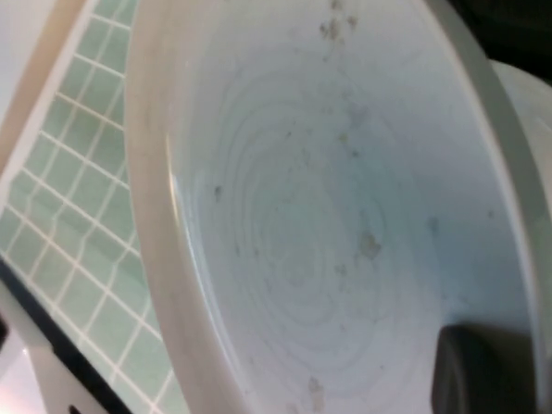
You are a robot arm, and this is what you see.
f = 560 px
**What depth would a depth sensor at the camera report for the spot at pixel (80, 106)? Roughly is fine. Tell me briefly.**
I'd say 0.49 m.

**At what distance from the camera does the spot at pixel (118, 200) appear? Roughly is fine. Tell me briefly.**
Close to 0.44 m.

**Is the distance from the camera to the spot at pixel (543, 402) smaller than the distance from the camera to the spot at pixel (72, 49)? True or false?**
true

